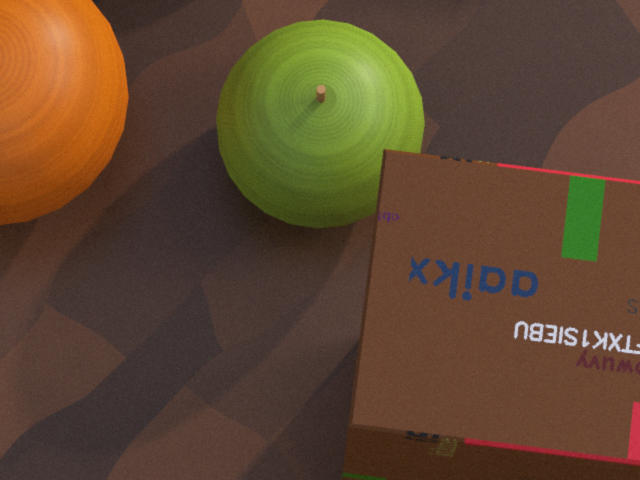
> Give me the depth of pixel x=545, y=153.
83.2 cm
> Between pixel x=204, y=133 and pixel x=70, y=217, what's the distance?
4.8 cm
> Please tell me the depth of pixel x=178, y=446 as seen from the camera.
81.2 cm
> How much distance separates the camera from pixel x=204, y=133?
83.3 cm
